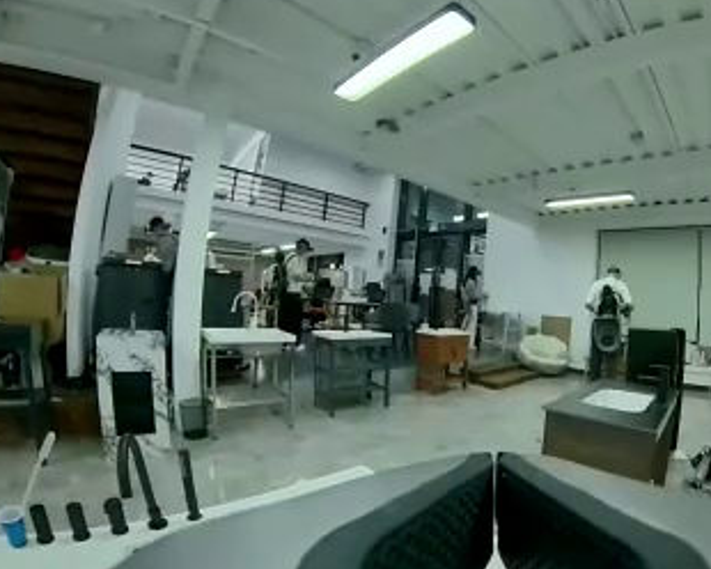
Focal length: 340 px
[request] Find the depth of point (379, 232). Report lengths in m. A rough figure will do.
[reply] 6.1
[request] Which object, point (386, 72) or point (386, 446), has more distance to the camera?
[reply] point (386, 446)
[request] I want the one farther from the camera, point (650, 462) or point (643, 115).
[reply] point (643, 115)
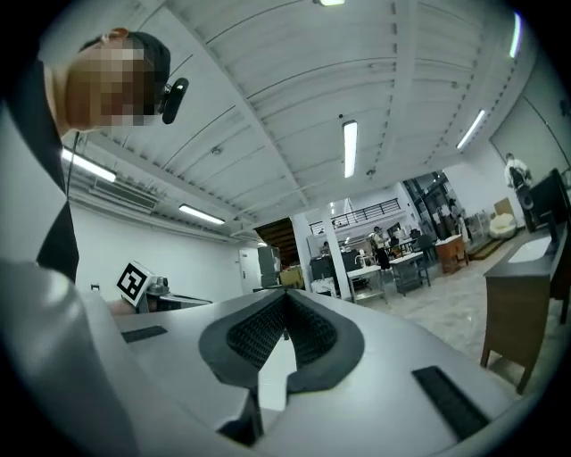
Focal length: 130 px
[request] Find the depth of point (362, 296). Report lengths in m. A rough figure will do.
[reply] 2.5
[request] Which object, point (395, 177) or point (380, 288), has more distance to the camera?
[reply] point (395, 177)
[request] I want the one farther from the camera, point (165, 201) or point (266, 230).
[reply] point (266, 230)
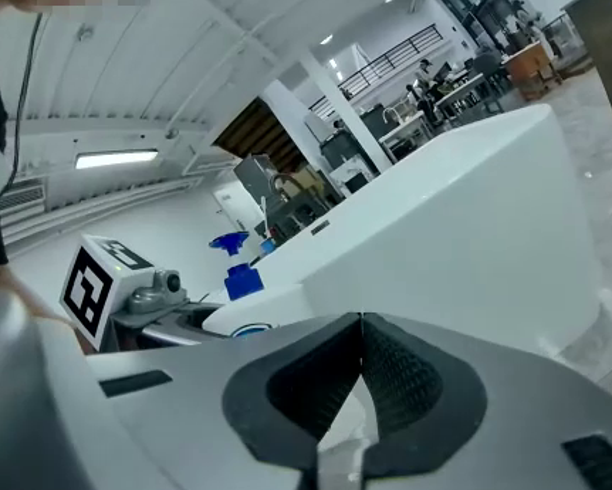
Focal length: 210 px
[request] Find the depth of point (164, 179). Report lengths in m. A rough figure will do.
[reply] 4.0
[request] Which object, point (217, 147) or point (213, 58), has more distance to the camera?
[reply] point (217, 147)
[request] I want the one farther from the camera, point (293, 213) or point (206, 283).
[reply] point (206, 283)
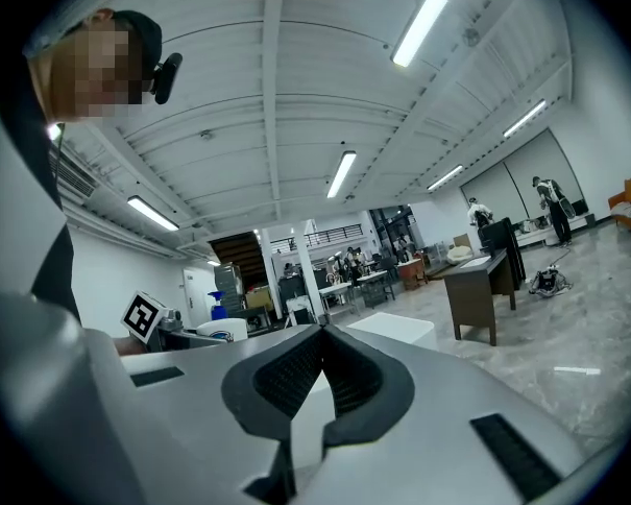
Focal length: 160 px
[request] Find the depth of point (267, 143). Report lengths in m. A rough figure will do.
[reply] 1.6
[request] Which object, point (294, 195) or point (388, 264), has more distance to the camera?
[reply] point (388, 264)
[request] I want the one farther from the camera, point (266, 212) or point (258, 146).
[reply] point (266, 212)
